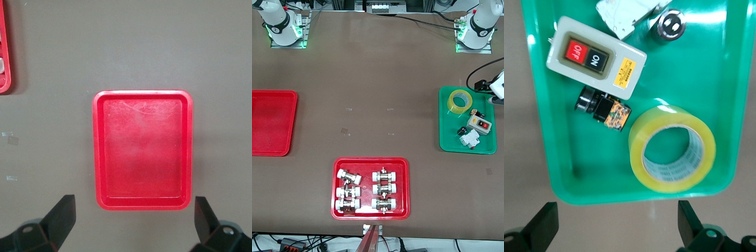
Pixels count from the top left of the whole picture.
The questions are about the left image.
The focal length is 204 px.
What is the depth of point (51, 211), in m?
0.12
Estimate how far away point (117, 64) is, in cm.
55.3
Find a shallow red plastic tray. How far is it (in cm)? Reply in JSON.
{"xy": [99, 152], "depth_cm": 55.4}
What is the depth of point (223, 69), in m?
0.55
